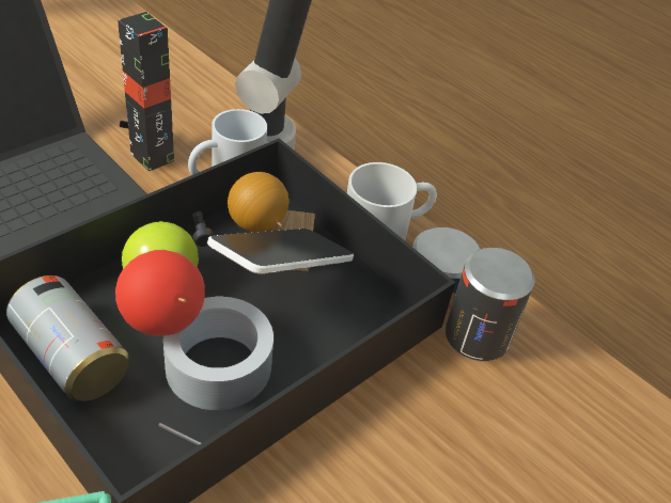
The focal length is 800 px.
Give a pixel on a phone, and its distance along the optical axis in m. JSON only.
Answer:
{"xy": [279, 250], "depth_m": 0.812}

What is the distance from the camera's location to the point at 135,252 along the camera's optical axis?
0.841 meters

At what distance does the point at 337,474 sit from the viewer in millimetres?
760

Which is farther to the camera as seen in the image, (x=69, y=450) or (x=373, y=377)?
(x=373, y=377)

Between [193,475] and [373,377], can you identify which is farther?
[373,377]

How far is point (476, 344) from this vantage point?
85.0 cm

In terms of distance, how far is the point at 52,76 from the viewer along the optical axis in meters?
1.022

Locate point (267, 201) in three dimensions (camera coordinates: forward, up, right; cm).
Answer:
(87.0, 5.4, -7.3)

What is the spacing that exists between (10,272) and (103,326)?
0.398 ft

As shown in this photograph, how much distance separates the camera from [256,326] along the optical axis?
0.812 meters

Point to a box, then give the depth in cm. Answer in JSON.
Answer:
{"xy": [147, 89], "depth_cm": 95.6}

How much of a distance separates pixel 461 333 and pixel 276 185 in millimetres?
257

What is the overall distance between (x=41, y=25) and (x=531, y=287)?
66.8cm

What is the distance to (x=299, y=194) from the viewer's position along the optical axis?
100.5 centimetres

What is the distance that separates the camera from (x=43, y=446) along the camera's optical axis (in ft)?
2.469

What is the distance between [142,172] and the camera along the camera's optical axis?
40.83 inches

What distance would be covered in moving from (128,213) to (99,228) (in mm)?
35

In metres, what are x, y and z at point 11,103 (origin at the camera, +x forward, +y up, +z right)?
(0.998, 0.181, -0.394)

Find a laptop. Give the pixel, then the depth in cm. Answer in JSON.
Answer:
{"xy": [0, 143], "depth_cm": 100.1}
